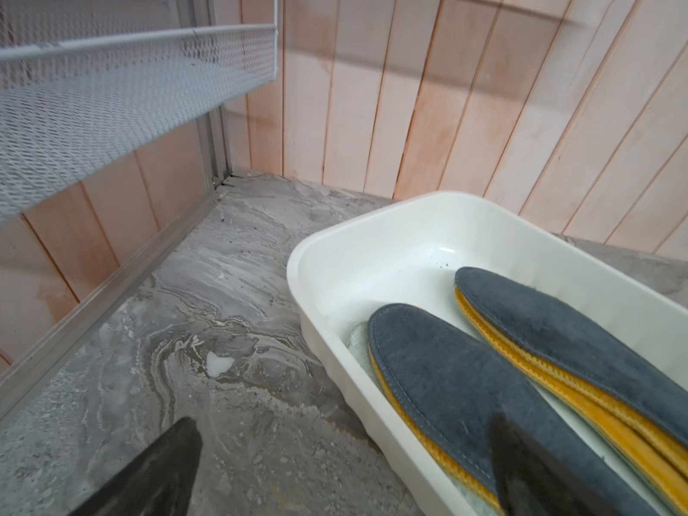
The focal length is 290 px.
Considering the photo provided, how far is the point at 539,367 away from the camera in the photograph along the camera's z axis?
0.699 feet

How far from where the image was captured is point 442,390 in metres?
0.174

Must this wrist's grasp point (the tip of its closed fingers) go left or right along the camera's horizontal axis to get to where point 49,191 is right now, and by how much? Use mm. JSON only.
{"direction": "left", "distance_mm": 121}

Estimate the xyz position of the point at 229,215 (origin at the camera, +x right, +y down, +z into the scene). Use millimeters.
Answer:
(-138, -48, 350)

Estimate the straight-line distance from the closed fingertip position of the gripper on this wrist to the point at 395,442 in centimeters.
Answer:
4.7

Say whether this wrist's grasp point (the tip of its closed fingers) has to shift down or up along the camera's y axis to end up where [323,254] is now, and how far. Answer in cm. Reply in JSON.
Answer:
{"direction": "up", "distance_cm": 5.5}

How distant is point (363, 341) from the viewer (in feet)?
0.725

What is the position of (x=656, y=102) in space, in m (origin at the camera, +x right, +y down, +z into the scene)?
(0.382, -0.177, 0.355)

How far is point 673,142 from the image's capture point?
37.3 cm

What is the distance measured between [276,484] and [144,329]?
0.149m

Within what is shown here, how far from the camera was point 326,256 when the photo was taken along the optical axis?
227mm

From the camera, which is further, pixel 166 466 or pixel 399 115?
pixel 399 115

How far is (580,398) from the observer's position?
0.202 metres

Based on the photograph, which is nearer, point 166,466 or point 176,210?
point 166,466

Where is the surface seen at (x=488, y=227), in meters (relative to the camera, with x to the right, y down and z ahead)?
(0.155, -0.030, 0.311)

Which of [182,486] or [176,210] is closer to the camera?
[182,486]

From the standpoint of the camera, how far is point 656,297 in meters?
0.227

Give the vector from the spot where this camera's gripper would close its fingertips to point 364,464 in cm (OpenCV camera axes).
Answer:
(1.2, 6.6, 8.1)

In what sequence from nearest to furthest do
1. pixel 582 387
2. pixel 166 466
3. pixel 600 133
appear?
1. pixel 166 466
2. pixel 582 387
3. pixel 600 133

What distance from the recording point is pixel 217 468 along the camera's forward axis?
0.164 metres

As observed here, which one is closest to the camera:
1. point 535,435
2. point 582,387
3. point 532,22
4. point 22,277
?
point 535,435

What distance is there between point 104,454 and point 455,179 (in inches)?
17.64

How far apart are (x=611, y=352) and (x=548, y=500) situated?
0.212 metres

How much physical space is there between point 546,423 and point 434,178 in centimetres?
32.7

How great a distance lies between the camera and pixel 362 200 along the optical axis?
412 millimetres

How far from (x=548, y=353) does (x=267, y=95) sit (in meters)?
0.408

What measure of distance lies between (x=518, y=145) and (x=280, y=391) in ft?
1.331
